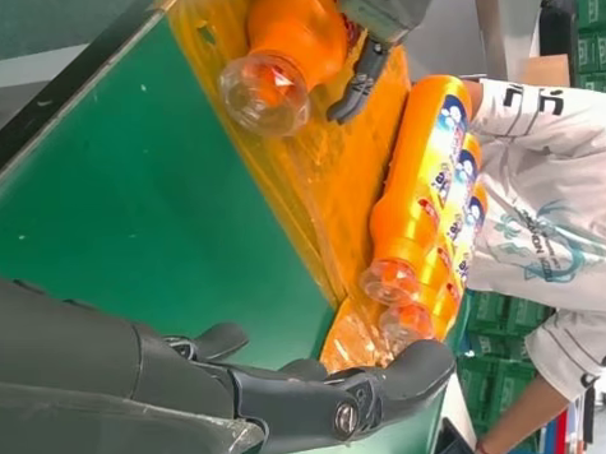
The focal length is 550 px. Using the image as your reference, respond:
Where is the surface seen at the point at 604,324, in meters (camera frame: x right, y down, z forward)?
(0.537, 0.174, 0.965)

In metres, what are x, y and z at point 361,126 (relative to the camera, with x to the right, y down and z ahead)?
(0.062, -0.105, 0.574)

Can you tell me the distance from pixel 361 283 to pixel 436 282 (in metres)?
0.10

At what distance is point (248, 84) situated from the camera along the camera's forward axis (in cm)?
36.0

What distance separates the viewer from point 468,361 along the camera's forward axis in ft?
9.29

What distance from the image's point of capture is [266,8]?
38.8 centimetres

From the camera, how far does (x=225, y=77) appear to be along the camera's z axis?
0.37 m

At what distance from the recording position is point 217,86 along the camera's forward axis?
1.244 feet

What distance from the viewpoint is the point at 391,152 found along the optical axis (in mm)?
646

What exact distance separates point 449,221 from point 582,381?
58.0cm

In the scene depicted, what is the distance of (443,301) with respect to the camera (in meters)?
0.67

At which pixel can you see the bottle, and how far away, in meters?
[290, 32], 0.377 meters

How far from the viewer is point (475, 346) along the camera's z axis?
9.397ft
